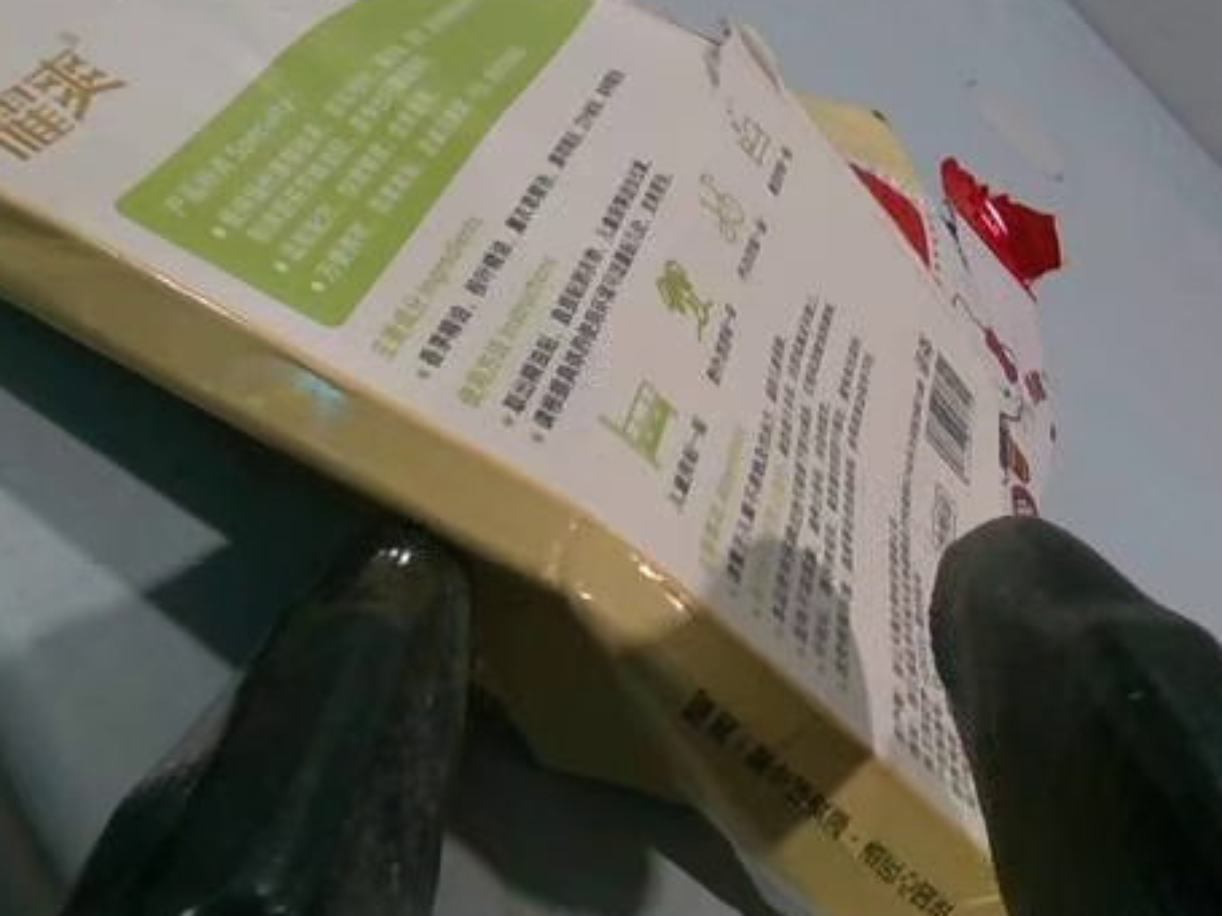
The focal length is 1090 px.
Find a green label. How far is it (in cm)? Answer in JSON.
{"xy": [310, 181], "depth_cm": 11.2}
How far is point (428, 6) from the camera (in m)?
0.146
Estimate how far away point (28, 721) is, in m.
0.092
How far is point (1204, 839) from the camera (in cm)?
6.1
